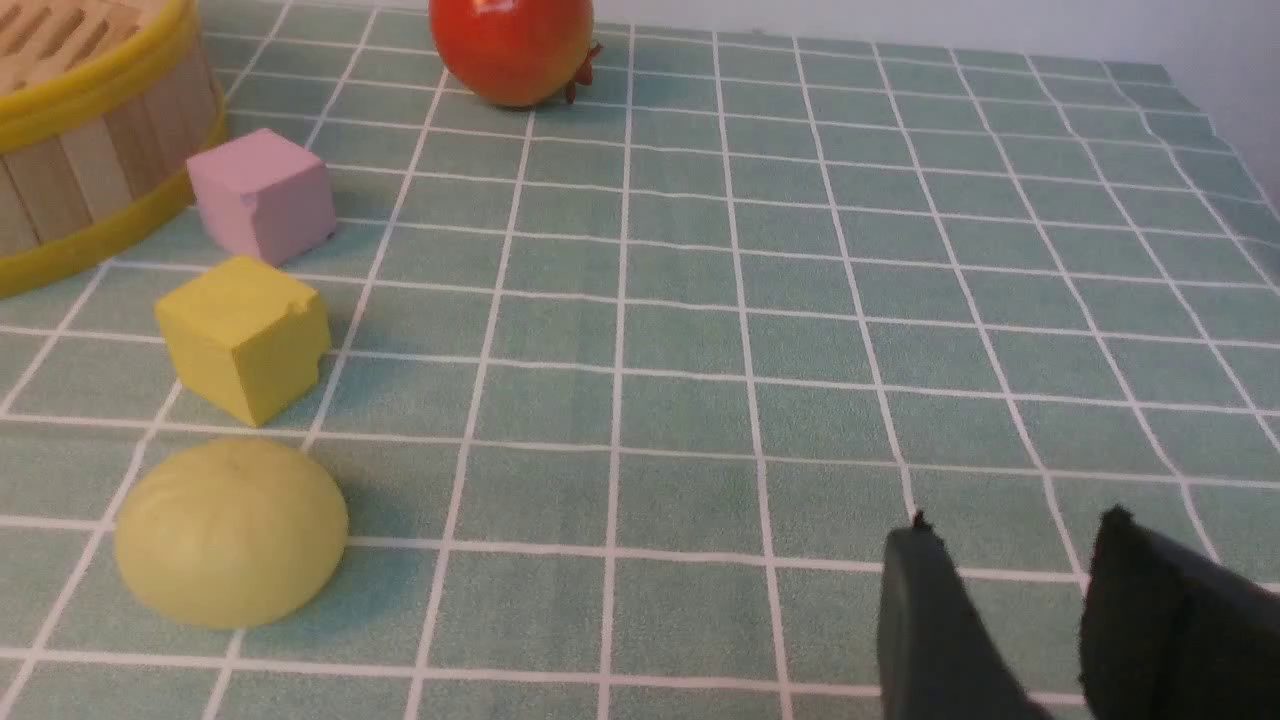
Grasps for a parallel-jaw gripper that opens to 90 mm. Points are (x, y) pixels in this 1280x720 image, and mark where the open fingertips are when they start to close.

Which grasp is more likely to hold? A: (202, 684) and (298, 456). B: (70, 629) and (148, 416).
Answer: A

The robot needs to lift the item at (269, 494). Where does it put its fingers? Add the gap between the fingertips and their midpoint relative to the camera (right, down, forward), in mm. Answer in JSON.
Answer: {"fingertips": [[88, 617], [384, 505]], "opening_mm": 77, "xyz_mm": [-107, 51, 246]}

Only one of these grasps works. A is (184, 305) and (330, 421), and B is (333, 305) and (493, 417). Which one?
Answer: A

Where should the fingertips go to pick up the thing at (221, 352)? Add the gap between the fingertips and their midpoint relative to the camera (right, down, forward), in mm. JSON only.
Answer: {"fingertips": [[151, 372], [350, 347]], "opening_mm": 62, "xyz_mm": [-129, -3, 303]}

